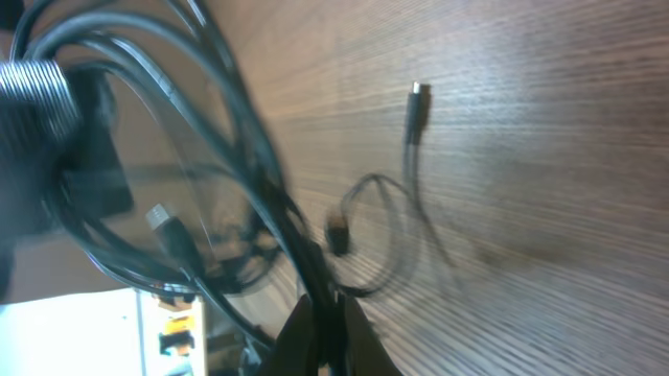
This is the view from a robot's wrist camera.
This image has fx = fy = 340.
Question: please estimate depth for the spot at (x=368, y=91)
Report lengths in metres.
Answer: 0.277 m

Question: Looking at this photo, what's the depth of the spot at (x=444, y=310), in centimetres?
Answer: 21.8 cm

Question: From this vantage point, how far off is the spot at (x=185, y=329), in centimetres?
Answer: 213.8 cm

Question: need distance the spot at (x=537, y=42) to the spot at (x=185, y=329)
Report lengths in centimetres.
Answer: 243.1 cm

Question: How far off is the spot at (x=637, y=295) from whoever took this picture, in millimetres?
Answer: 132 mm

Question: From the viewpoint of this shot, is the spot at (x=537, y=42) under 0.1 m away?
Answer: No

